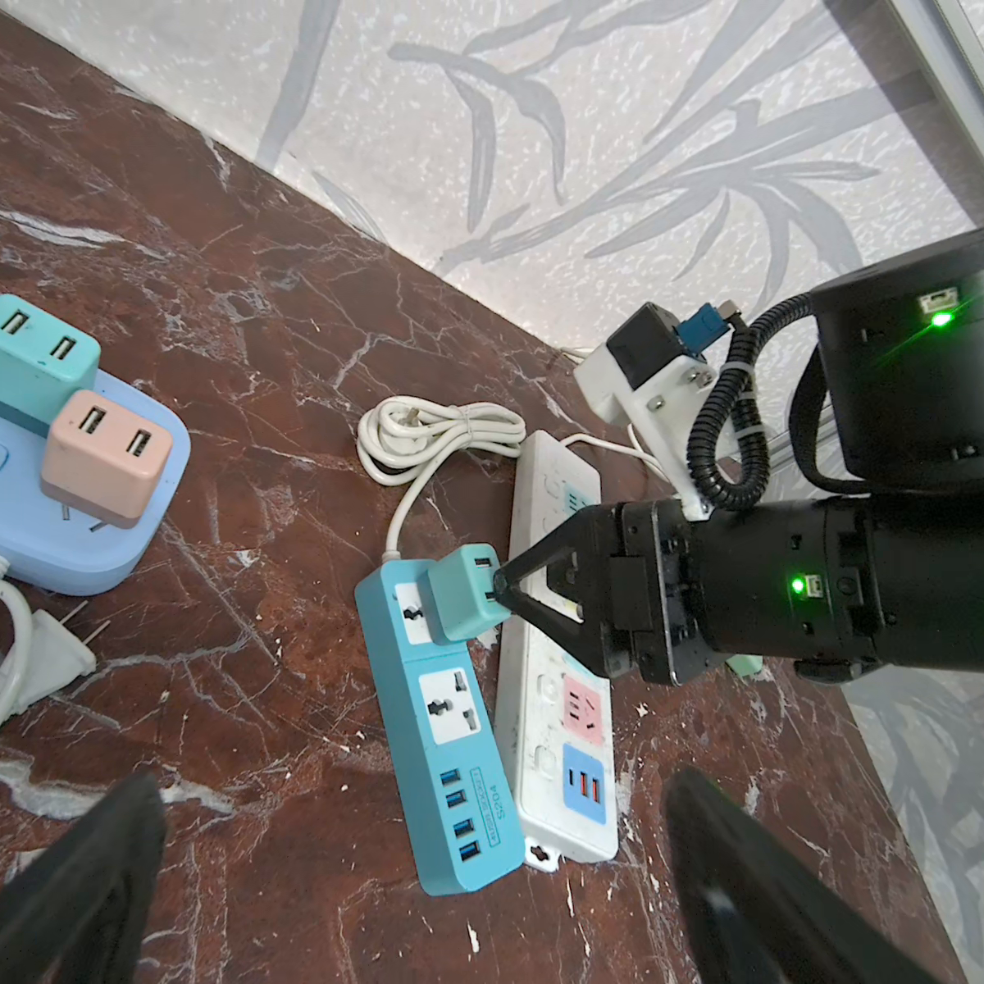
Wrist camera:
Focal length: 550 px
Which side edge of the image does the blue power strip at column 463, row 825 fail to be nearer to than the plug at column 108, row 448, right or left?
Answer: left
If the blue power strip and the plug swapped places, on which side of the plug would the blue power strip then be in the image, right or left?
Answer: left
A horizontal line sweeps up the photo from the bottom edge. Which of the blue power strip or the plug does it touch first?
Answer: the blue power strip
